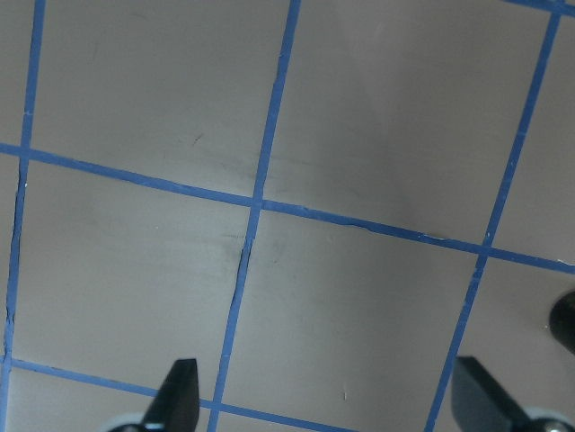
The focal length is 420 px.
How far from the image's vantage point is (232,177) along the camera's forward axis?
0.422 meters

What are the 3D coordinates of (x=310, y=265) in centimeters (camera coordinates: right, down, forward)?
(2.0, 5.3, 43.8)

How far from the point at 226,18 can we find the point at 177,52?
5.8cm

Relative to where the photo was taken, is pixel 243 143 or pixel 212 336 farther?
pixel 212 336

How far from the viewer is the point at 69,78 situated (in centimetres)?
40.8

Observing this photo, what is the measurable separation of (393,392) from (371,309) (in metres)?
0.103

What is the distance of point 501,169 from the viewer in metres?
0.415

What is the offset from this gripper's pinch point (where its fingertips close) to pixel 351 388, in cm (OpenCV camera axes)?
(5.5, 13.4, 30.3)

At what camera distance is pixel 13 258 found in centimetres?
44.4

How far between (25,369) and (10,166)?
229 millimetres

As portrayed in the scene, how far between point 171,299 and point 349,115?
0.879 ft

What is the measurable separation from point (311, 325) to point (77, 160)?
0.976 feet

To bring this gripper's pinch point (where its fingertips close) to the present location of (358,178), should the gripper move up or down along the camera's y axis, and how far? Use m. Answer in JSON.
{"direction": "up", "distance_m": 0.095}

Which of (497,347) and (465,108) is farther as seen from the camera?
(497,347)

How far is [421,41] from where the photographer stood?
0.394 meters

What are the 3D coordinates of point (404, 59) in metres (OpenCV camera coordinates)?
(0.108, -0.149, 0.397)

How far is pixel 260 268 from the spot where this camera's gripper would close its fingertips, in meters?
0.283

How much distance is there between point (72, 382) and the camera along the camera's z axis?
0.470 m

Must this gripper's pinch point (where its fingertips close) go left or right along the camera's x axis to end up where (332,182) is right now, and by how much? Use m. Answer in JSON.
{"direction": "right", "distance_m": 0.030}

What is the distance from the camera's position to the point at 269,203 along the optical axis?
16.80 inches

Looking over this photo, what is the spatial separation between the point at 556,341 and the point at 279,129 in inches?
14.69

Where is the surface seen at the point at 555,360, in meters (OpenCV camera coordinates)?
(0.289, 0.158, 0.452)

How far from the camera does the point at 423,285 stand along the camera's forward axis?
1.441 ft

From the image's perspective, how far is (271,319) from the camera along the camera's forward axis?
45.0 centimetres

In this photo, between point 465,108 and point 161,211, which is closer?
point 465,108
